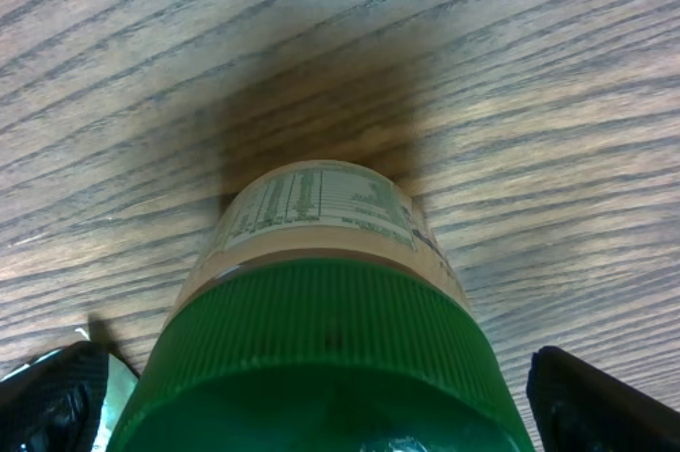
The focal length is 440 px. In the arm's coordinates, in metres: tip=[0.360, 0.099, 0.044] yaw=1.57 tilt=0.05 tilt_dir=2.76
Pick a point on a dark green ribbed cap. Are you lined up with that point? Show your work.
Dark green ribbed cap: at (323, 356)
Spot straight below the gripper: (318, 257)
Error right in the picture ≈ 0.000 m
Error up in the picture ≈ 0.025 m (measured parallel to the ground, though from here the point appears below the landing spot)
Picture right, in the arm's axes = (cos(yaw), sin(yaw)) = (cos(1.57), sin(1.57)) = (0.001, 1.000)
Picture up, in the arm's axes = (-sin(yaw), cos(yaw)) = (-1.000, 0.001)
Move = error right × picture right + error up × picture up = 0.000 × (0.001, 1.000) + 0.025 × (-1.000, 0.001) = (-0.025, 0.000) m
Target = tip + move = (0.360, 0.099) + (-0.025, 0.000) = (0.335, 0.099) m
Length of the move = √((-0.025)² + 0.000²) = 0.025 m
Lined up (within 0.02 m)? 0.025 ≥ 0.02, so no
